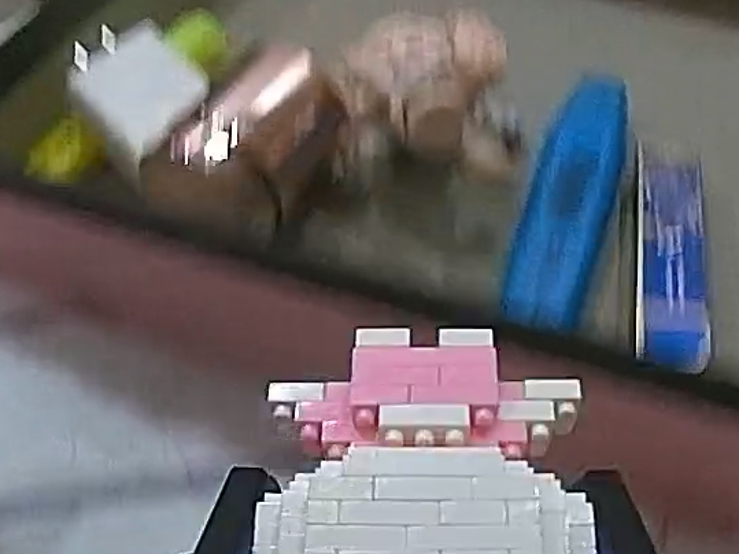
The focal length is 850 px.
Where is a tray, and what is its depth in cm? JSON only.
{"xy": [735, 14], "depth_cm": 32.7}
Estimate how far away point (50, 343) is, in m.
0.249
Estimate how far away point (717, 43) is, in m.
0.314
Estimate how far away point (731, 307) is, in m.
0.232
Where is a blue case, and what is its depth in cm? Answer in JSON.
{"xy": [575, 181], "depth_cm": 24.6}
